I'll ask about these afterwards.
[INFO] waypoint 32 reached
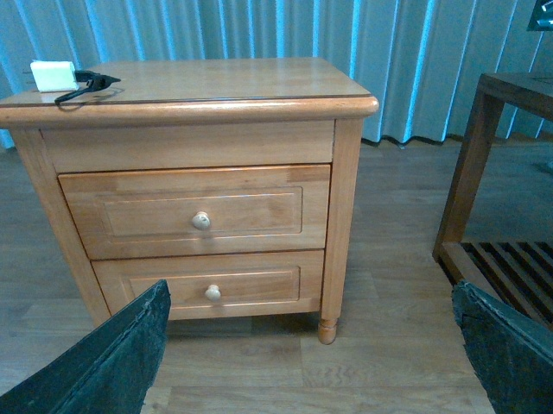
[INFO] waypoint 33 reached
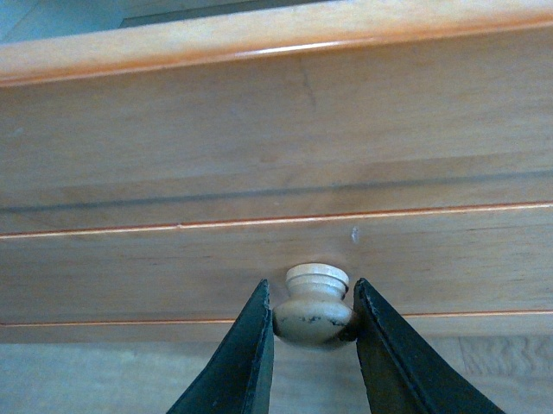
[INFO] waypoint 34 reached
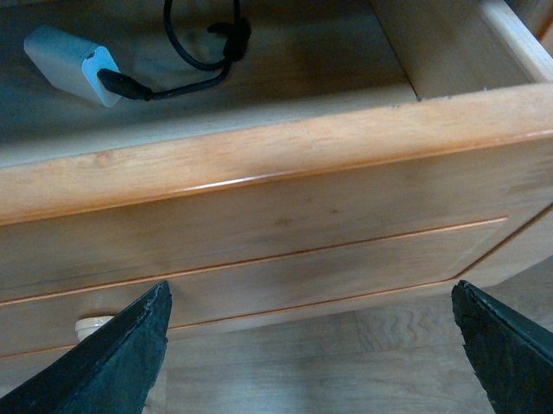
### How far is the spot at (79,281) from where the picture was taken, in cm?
Approximately 9.3cm

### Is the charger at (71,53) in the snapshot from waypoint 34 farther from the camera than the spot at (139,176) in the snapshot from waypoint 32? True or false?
False

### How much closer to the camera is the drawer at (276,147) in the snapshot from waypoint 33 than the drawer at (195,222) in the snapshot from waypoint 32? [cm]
42.8cm

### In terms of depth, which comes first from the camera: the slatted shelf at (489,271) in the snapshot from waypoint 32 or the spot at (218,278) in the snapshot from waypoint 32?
The spot at (218,278) in the snapshot from waypoint 32

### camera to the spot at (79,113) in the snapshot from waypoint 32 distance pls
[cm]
Approximately 40.0cm

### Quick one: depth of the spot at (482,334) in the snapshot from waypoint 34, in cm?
Approximately 8.5cm

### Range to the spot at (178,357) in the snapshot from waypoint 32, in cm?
Approximately 66.9cm

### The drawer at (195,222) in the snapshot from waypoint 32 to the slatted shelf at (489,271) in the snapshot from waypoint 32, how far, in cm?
Approximately 72.4cm

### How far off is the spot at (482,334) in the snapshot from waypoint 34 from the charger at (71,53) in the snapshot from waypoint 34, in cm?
Approximately 24.7cm

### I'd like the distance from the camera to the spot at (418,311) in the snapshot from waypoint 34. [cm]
Approximately 43.4cm

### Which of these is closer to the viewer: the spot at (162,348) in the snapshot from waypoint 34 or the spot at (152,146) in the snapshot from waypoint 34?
The spot at (152,146) in the snapshot from waypoint 34

